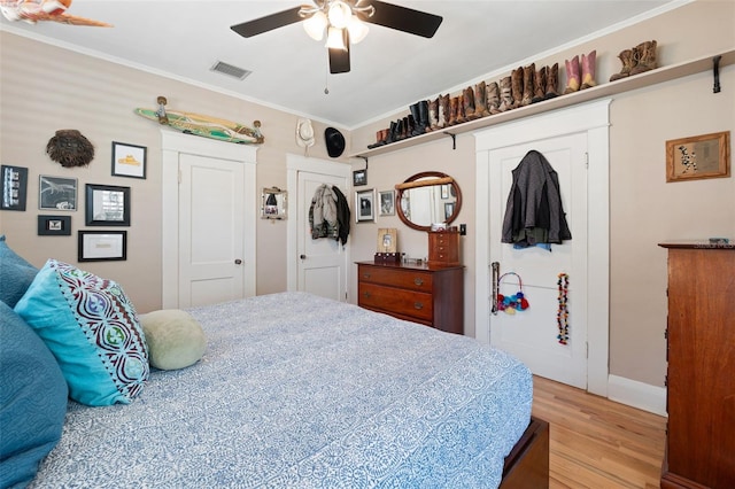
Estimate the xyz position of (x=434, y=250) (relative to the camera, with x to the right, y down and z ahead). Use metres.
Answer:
(0.66, 0.06, 3.07)

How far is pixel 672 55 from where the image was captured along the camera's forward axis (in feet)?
6.59

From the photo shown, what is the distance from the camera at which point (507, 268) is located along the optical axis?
279cm

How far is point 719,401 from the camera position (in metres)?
1.30

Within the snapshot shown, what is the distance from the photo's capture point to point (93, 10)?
6.69ft

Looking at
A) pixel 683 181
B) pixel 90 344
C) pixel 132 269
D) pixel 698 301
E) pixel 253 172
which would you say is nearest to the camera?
pixel 90 344

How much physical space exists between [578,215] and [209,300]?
3338 mm

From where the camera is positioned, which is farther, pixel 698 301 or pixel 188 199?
pixel 188 199

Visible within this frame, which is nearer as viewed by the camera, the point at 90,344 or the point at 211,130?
the point at 90,344

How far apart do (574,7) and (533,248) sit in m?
1.68

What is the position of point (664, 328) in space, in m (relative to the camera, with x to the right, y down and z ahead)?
(1.93, 0.55, 2.04)

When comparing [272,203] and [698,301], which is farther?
[272,203]

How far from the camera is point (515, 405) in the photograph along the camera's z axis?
113cm

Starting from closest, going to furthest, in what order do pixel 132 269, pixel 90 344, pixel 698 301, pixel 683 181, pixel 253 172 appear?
pixel 90 344 → pixel 698 301 → pixel 683 181 → pixel 132 269 → pixel 253 172

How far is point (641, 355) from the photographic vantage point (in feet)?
6.99

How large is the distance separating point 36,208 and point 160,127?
1.09 m

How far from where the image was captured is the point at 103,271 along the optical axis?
2.54 m

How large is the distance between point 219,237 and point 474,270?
253cm

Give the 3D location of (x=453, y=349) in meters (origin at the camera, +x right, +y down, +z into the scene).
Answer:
(0.35, 0.43, 1.27)

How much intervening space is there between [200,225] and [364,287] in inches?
67.9

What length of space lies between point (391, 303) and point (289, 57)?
231 centimetres

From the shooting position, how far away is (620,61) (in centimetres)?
217

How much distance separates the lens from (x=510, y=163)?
2.74 meters
